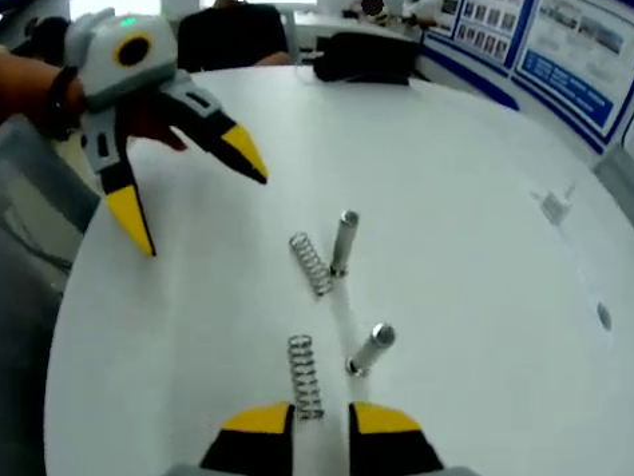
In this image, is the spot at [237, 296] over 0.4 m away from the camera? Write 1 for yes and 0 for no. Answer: 0
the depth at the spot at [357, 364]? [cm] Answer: Approx. 15.3 cm
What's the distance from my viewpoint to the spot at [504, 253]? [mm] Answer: Approx. 249 mm
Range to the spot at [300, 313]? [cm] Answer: Approx. 18.8 cm
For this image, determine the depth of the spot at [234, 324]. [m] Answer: Approx. 0.178 m
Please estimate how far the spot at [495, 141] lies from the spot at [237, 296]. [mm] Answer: Approx. 541 mm
